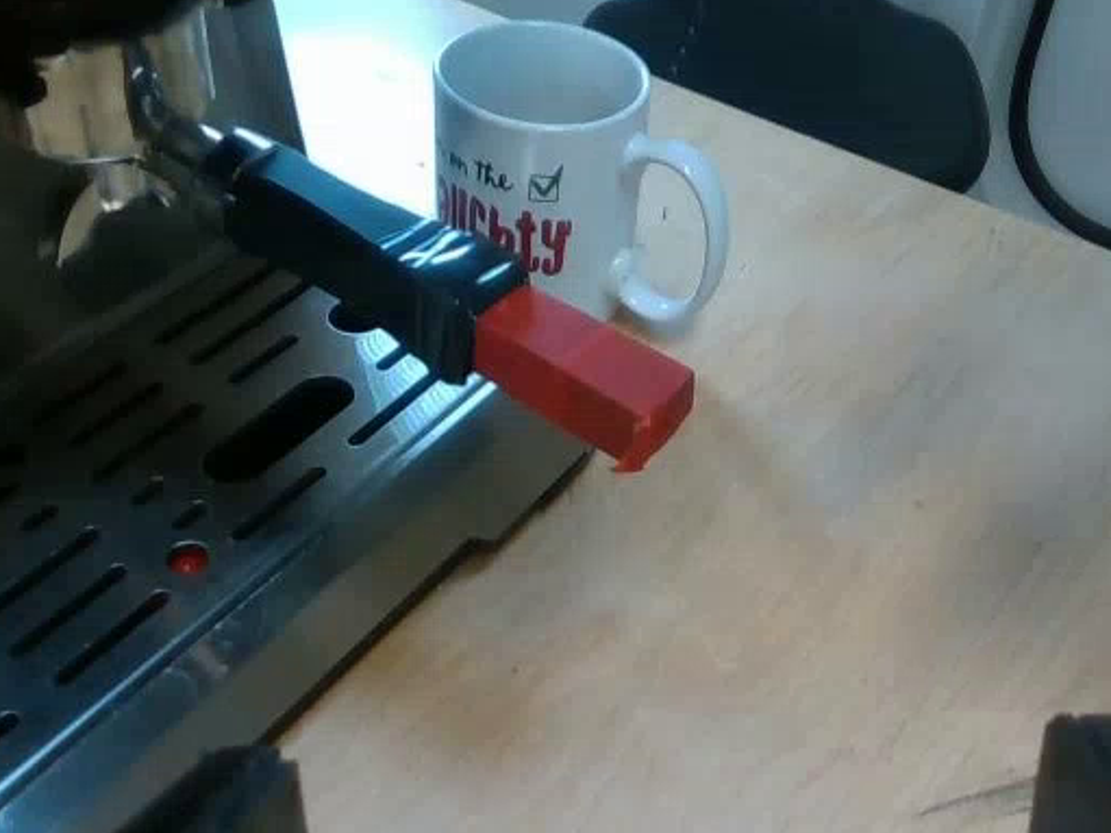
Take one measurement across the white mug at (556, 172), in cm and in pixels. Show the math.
Physical size ≈ 10.5 cm
Edges: (438, 172), (716, 172)
Size in pixels = 716 - 438 = 278 px
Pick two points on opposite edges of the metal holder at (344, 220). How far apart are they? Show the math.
Physical size ≈ 2.8 cm
Edges: (363, 325), (425, 218)
Size in pixels = √((425 - 363)² + (325 - 218)²) = 124 px
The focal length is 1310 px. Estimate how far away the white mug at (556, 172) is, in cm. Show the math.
Depth = focal length · physical size / size in pixels = 1310 · 10.5 / 278 = 49.5 cm
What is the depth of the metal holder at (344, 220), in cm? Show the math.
Depth = focal length · physical size / size in pixels = 1310 · 2.8 / 124 = 29.6 cm
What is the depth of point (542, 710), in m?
0.406
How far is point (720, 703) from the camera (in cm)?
41.5
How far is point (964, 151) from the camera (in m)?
1.041
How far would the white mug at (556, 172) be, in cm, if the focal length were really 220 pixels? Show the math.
Depth = focal length · physical size / size in pixels = 220 · 10.5 / 278 = 8.3 cm
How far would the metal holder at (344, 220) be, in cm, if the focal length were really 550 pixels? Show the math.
Depth = focal length · physical size / size in pixels = 550 · 2.8 / 124 = 12.4 cm
